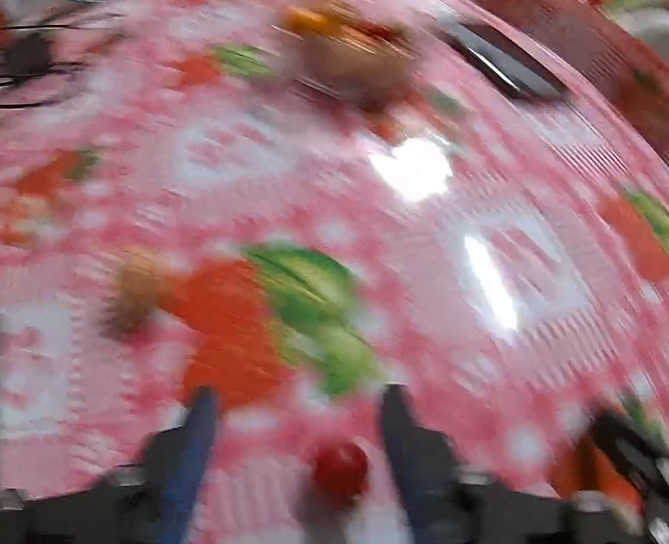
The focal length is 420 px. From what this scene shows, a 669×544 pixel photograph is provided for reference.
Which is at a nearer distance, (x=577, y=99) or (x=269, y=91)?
(x=269, y=91)

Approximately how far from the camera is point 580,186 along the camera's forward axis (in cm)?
23.9

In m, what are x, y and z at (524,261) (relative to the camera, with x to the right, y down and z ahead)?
(0.097, -0.006, 0.197)

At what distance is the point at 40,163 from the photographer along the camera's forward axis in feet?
0.754

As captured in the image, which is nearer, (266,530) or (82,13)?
(266,530)

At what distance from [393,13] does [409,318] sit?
380 millimetres

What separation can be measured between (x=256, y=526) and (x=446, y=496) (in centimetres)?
8.9

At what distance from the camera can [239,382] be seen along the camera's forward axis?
0.505 feet

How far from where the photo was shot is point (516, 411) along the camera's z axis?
0.151 m

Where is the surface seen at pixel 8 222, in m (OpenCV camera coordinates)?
(-0.201, -0.034, 0.198)

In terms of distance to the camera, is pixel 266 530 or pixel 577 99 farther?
pixel 577 99

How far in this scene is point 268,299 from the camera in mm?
176

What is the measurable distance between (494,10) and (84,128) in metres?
0.491

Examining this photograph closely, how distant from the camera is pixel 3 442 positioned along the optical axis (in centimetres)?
12.6

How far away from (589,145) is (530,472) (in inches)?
9.95

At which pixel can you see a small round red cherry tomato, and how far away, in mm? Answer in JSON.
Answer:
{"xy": [340, 471], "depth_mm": 121}

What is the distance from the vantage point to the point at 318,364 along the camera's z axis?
0.526 ft

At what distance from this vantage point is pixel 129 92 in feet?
0.917
